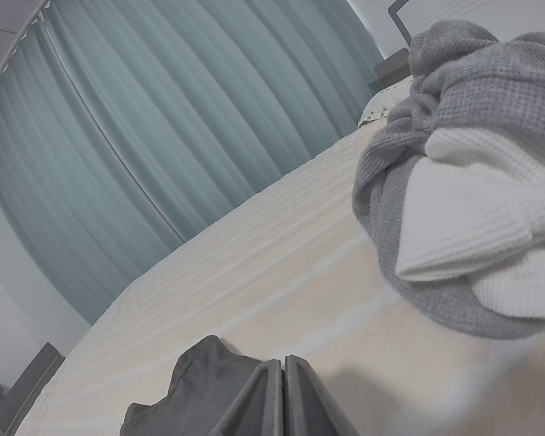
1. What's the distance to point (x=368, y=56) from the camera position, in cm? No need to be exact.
The camera is 115 centimetres from point (x=368, y=56).
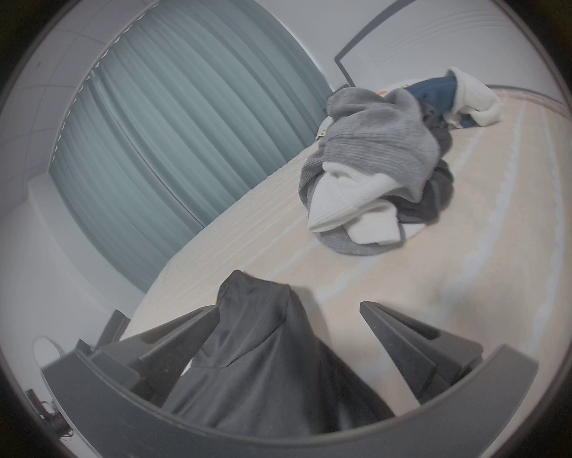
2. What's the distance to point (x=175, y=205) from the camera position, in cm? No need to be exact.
The camera is 127 centimetres from point (x=175, y=205).
